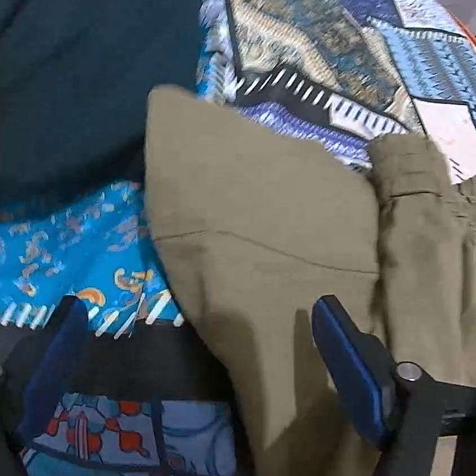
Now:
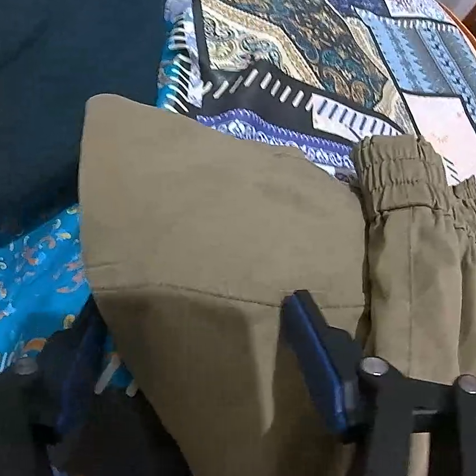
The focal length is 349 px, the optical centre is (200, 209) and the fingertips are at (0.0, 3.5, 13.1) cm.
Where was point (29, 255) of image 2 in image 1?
[73, 224]
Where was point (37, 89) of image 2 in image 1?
[84, 79]
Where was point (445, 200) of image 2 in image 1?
[448, 191]
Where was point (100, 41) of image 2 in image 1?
[142, 40]
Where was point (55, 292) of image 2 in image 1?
[106, 251]
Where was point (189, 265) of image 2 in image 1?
[233, 234]
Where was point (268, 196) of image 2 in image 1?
[296, 179]
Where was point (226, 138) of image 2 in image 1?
[262, 129]
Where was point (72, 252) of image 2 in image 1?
[118, 219]
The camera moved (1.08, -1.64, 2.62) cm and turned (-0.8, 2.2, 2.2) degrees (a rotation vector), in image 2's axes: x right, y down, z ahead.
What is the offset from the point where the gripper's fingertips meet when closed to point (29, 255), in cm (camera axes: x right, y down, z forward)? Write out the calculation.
Match in image 1: (73, 224)
Lens distortion: too large to triangulate
Estimated depth ≈ 18.5 cm
Right of the camera ≈ -10.0 cm
Down from the camera ≈ 2.7 cm
From the fingertips = (right, down, depth) − fingertips = (-10.0, 2.7, 18.5) − (0.0, 3.5, 13.1) = (-10.0, -0.8, 5.4) cm
If I closed now, would that point be between the fingertips? no
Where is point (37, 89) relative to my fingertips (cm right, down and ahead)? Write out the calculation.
Match in image 1: (84, 79)
Lens distortion: too large to triangulate
Estimated depth ≈ 19.9 cm
Right of the camera ≈ -10.6 cm
Down from the camera ≈ -7.8 cm
From the fingertips = (right, down, depth) − fingertips = (-10.6, -7.8, 19.9) − (0.0, 3.5, 13.1) = (-10.6, -11.3, 6.8) cm
If I closed now, would that point be between the fingertips? no
